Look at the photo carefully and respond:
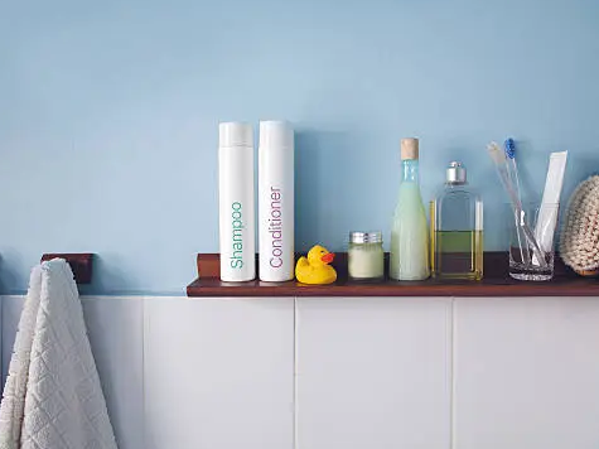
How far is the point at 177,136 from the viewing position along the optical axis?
102 cm

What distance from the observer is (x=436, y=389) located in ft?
3.30

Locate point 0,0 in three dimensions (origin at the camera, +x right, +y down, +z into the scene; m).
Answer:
(-0.50, -0.38, 1.02)

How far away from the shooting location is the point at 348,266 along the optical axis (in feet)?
3.17

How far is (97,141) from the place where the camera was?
102cm

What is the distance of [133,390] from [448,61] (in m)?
0.76

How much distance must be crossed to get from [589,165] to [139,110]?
29.4 inches

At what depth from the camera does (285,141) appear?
93cm

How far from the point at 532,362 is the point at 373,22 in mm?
612

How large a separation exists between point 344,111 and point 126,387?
0.59m

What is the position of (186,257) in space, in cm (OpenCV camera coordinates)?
(-19, 6, 103)

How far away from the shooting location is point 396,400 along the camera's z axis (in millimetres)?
1007

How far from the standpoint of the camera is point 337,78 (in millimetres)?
1006

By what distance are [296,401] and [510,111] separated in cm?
59

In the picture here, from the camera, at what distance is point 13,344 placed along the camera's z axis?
104cm

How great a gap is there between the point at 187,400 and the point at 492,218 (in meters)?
0.59

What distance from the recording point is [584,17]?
0.99 m

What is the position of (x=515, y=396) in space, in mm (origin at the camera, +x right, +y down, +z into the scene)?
(350, 279, 1001)
